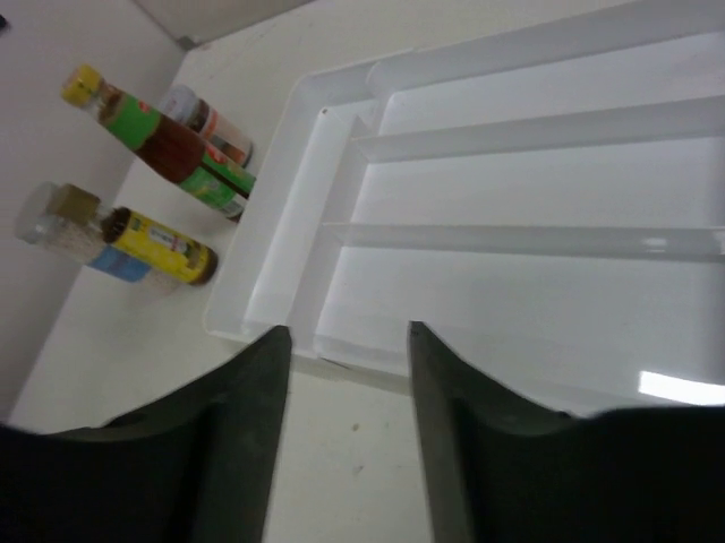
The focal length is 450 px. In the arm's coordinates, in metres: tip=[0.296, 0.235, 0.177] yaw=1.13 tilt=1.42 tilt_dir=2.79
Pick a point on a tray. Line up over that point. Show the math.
Tray: at (512, 191)
Spot straight below the gripper: (494, 417)
Offset right in the image: about 0.039 m
Offset up in the image: about 0.149 m
Image right, in the arm's axes = (cos(yaw), sin(yaw)) = (cos(1.13), sin(1.13)) = (0.427, 0.904)
Image up, in the arm's axes = (-sin(yaw), cos(yaw)) = (-0.904, 0.427)
Move = offset right * image right + offset up * image up = 0.039 * (0.427, 0.904) + 0.149 * (-0.904, 0.427) = (-0.118, 0.099) m
New position = tip + move = (0.296, 0.235) + (-0.118, 0.099) = (0.178, 0.334) m
Distance to move = sqrt((-0.118)^2 + 0.099^2) = 0.154 m
Lined up before the move (within 0.02 m)? 0.154 >= 0.02, so no
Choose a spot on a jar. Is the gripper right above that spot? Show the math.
Jar: at (182, 106)
Spot straight below the gripper: (494, 417)
Offset right in the image: about -0.231 m
Offset up in the image: about 0.310 m
Image right, in the arm's axes = (cos(yaw), sin(yaw)) = (cos(1.13), sin(1.13)) = (0.427, 0.904)
Image up, in the arm's axes = (-sin(yaw), cos(yaw)) = (-0.904, 0.427)
Move = offset right * image right + offset up * image up = -0.231 * (0.427, 0.904) + 0.310 * (-0.904, 0.427) = (-0.379, -0.076) m
New position = tip + move = (0.296, 0.235) + (-0.379, -0.076) = (-0.083, 0.159) m
Distance to move = sqrt((-0.379)^2 + (-0.076)^2) = 0.387 m
Lined up (within 0.02 m)? 0.387 >= 0.02, so no
